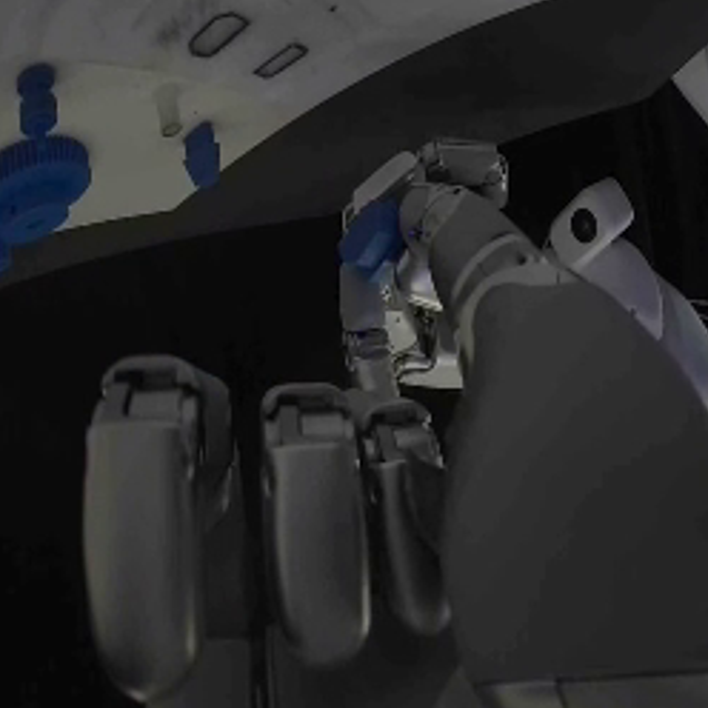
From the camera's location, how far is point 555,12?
0.17m

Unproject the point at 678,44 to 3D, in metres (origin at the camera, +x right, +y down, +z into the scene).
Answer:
(0.276, -0.235, 0.214)

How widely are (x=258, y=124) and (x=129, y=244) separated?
8.50 inches

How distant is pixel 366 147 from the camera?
14.99 inches

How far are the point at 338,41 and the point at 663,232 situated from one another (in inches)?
50.14

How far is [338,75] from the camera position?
0.658ft

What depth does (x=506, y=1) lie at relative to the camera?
0.15 metres

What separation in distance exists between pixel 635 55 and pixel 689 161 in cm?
108.1

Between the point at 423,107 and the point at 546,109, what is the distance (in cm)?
21.6

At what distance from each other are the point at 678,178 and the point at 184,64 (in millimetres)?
1375

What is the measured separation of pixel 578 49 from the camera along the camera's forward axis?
8.97 inches

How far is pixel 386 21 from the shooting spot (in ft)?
0.49

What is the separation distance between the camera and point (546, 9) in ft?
0.54

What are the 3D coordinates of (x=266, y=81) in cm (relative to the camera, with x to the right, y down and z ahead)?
(-4.6, -10.1, 16.5)

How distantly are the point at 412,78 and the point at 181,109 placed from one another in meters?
0.15

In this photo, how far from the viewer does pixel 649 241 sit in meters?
0.94

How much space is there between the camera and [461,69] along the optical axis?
24.1 cm

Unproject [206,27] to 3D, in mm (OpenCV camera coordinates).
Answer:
(-57, -88, 113)
